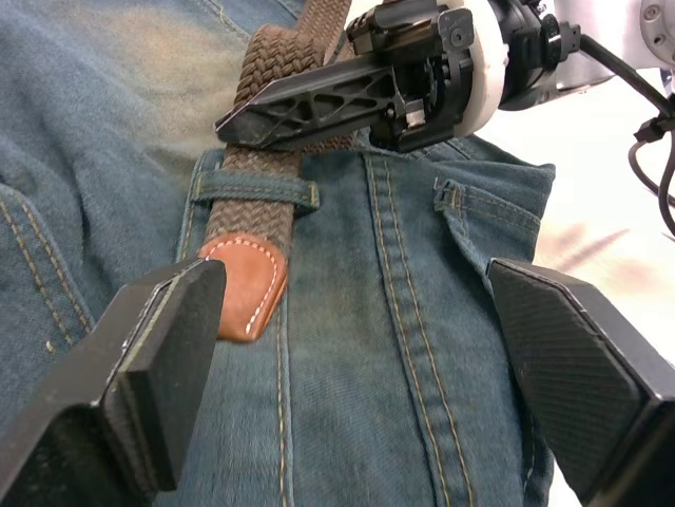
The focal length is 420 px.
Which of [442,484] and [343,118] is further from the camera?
[343,118]

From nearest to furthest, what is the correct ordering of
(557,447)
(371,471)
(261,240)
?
(557,447) < (371,471) < (261,240)

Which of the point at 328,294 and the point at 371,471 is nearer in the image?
the point at 371,471

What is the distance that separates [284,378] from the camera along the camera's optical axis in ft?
0.455

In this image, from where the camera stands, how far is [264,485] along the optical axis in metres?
0.118

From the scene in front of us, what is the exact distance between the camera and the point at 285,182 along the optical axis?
18.0cm

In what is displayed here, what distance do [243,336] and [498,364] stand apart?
0.317 ft

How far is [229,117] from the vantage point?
17.6cm

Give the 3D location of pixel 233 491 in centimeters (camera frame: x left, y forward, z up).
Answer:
(2.9, 11.5, -6.7)

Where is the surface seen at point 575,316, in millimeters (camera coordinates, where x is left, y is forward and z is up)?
(-40, 69, -11)

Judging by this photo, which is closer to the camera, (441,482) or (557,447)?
(557,447)

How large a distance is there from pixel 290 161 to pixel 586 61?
152 mm

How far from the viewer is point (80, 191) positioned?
0.157 meters

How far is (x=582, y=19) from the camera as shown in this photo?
0.631ft

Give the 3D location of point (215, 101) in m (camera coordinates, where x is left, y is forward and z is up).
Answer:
(0.066, 0.224, 0.081)

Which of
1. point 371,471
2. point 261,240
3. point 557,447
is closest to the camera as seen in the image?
point 557,447

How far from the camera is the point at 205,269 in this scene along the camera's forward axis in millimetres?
86

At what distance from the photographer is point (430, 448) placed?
135 mm

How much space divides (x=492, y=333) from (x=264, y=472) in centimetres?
10.1

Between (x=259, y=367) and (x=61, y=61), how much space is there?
188mm

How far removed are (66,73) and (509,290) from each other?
0.225m

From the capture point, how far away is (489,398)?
14.9 centimetres
